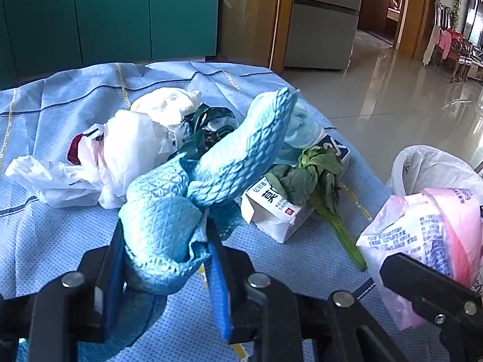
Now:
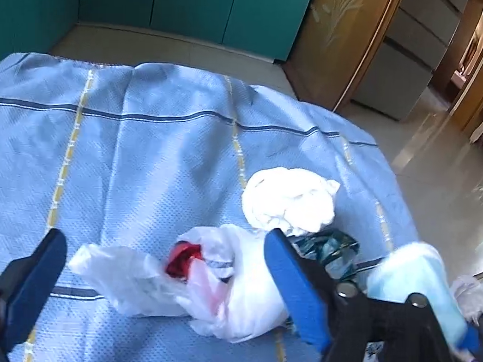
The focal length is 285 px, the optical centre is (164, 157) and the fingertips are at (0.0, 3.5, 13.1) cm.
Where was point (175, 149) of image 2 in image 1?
[75, 114]
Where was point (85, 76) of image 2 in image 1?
[11, 93]
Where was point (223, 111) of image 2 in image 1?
[112, 83]
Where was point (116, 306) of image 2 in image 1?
[37, 197]
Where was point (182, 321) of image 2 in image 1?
[92, 208]
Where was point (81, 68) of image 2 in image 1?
[8, 90]
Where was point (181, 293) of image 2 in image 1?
[79, 169]
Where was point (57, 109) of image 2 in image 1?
out of view
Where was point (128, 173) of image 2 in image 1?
[45, 138]
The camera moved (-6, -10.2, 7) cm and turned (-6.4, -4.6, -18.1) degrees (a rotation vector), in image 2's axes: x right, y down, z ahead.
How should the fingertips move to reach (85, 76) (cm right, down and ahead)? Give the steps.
Match in image 1: (11, 93)
Lens distortion: too large to triangulate
Depth ≈ 28.0 cm
Right of the camera ≈ -8.3 cm
Down from the camera ≈ -8.5 cm
From the fingertips = (right, down, depth) - fingertips = (-8.3, -8.5, 28.0) - (0.0, 3.5, 13.1) = (-8.3, -12.0, 14.9) cm
Between the fingers? no
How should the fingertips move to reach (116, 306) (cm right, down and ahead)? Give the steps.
Match in image 1: (37, 197)
Lens distortion: too large to triangulate
Depth ≈ 14.1 cm
Right of the camera ≈ -2.7 cm
Down from the camera ≈ 8.3 cm
From the fingertips = (right, down, depth) - fingertips = (-2.7, 8.3, 14.1) - (0.0, 3.5, 13.1) = (-2.7, 4.8, 1.0) cm
Between the fingers? no
